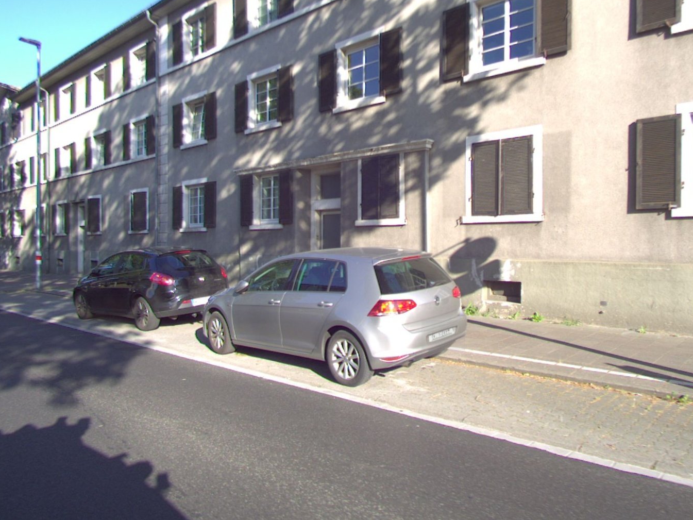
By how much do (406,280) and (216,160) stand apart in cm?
1252

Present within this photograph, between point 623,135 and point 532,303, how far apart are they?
10.6 feet

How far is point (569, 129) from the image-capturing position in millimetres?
8908

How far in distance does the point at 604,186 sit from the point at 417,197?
3805 millimetres

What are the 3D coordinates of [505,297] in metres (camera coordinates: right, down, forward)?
(2.98, 0.68, 9.54)

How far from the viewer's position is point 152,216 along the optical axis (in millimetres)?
19824

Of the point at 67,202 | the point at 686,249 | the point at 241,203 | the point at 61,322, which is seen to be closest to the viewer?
the point at 686,249

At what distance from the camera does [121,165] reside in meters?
21.5

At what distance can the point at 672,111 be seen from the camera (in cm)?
779

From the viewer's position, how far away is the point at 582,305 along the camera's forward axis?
8.75 m

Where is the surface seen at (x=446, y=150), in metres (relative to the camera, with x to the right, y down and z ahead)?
(2.11, -2.25, 10.66)

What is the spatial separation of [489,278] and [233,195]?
9.07m

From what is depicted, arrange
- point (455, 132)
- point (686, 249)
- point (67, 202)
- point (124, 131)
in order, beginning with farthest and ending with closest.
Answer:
point (67, 202) > point (124, 131) > point (455, 132) > point (686, 249)

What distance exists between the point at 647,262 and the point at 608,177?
1.50 m

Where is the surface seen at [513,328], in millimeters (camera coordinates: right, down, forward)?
(2813, 1107, 8576)

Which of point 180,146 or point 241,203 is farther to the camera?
point 180,146

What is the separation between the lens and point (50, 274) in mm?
27382

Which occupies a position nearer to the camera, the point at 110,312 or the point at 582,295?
the point at 582,295

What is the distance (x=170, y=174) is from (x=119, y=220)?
477cm

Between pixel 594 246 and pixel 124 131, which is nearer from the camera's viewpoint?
pixel 594 246

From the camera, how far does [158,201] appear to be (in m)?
19.2

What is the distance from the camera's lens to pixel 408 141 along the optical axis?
11064mm

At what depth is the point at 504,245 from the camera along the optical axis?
9.81 meters
